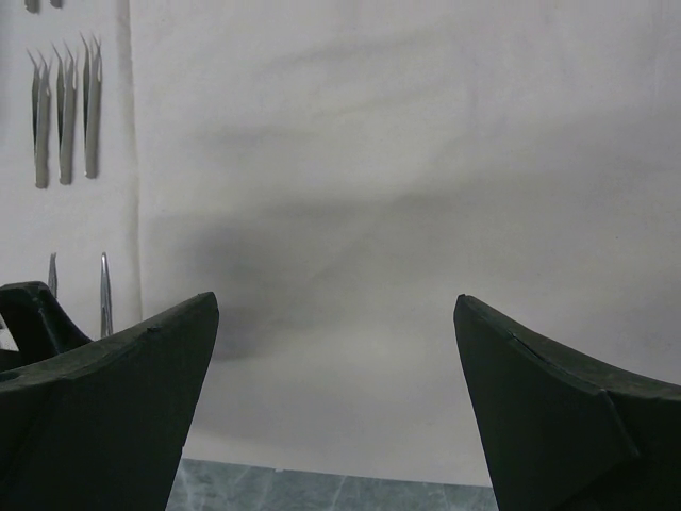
> Please give distance of the point at x=331, y=180 from the point at x=42, y=85. Measure in m. Answer in JSON.
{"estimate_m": 0.284}
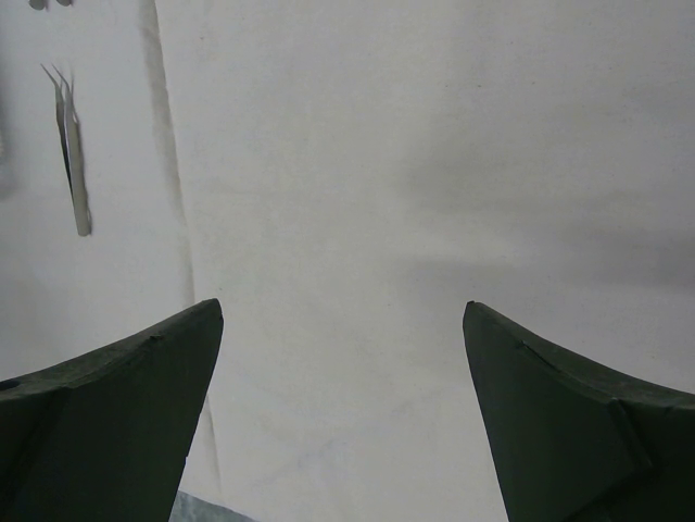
> Please give distance of the point at x=245, y=504 from the point at x=653, y=63. Measure in m. Answer in JSON.
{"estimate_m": 0.380}
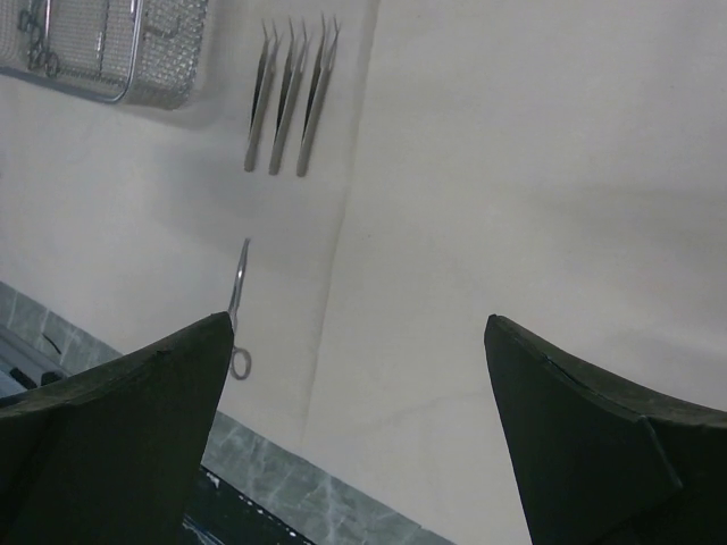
> Please give distance of the point at x=214, y=494 from the point at x=332, y=186. Measure in m. Answer in JSON.
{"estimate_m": 0.324}
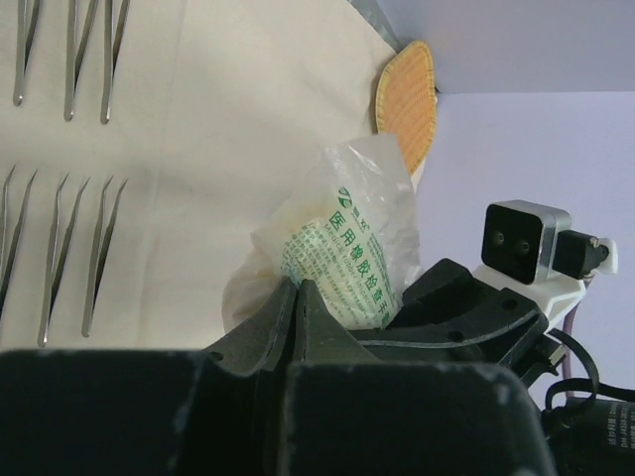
> Please give distance of the point at x=331, y=168 from the point at x=502, y=206. Measure in m. Answer in JSON.
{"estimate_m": 0.133}
